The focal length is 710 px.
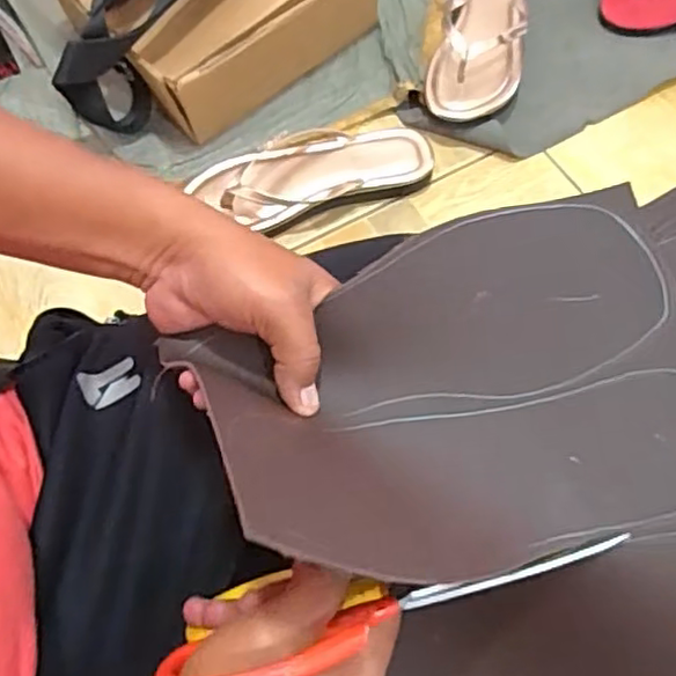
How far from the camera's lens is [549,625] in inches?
14.81

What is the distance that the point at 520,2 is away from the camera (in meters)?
0.728

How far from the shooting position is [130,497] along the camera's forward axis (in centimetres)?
42.5

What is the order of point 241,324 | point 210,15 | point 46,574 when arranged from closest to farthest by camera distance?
point 241,324 → point 46,574 → point 210,15

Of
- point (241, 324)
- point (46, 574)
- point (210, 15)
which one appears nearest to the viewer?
point (241, 324)

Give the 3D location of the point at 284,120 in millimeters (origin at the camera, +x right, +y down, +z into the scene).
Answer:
(-56, -232, 734)

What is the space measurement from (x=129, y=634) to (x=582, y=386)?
0.852 feet

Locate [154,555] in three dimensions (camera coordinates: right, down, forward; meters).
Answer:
(-0.095, 0.111, 0.412)

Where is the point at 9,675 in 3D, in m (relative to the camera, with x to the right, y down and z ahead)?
(-0.128, 0.130, 0.320)

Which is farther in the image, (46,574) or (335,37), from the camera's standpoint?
(335,37)

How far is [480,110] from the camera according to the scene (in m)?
0.684

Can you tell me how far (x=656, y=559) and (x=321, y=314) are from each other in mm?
193

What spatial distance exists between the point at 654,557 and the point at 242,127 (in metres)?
0.567

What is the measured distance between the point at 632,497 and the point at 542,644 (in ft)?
0.310

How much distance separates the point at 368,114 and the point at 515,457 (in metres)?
0.480

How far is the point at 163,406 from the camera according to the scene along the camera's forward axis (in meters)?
0.448

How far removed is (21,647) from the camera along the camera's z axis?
1.081 feet

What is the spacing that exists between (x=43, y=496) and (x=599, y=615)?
0.950 ft

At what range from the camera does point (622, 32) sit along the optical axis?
29.69 inches

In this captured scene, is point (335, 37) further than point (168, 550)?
Yes

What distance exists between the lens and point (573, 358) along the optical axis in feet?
1.172

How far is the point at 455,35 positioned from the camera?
69.0 centimetres

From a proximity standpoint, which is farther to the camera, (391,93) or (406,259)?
(391,93)
